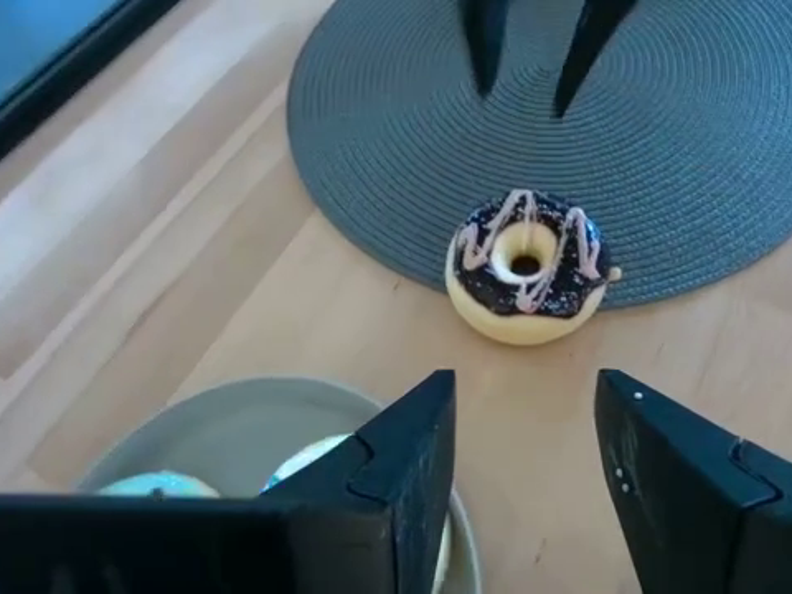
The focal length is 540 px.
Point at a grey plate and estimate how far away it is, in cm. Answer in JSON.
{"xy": [228, 434], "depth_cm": 27.3}
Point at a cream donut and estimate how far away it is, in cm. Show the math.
Pixel: (532, 273)
Edge pixels: (456, 306), (599, 231)
Size in pixels = sqrt((599 - 456)^2 + (306 - 231)^2) = 161 px
Actual size: about 8.1 cm
Distance = focal length * actual size / size in pixels = 540 * 8.1 / 161 = 27.2 cm
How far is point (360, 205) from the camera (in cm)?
34.1
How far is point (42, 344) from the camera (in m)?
0.320
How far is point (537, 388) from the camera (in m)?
0.289
